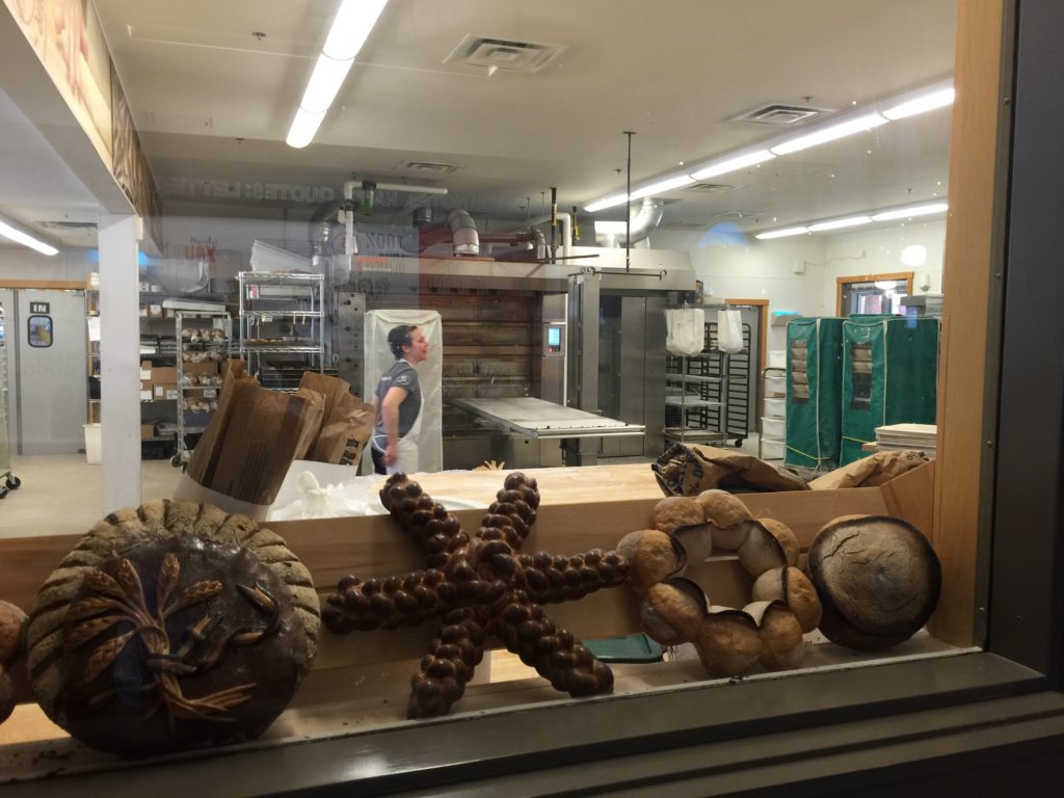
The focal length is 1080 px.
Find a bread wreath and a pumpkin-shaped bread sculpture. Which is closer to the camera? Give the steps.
Bread wreath: at (692, 605), depth ≈ 165.1 cm
Pumpkin-shaped bread sculpture: at (171, 630), depth ≈ 131.6 cm
Compare the depths: 131.6 < 165.1
Closer: pumpkin-shaped bread sculpture
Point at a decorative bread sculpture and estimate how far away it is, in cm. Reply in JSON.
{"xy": [479, 594], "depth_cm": 156.8}
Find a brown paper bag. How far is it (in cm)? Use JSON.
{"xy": [718, 472], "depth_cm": 195.4}
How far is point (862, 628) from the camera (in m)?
1.75
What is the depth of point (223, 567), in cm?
137.3
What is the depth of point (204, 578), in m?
1.35
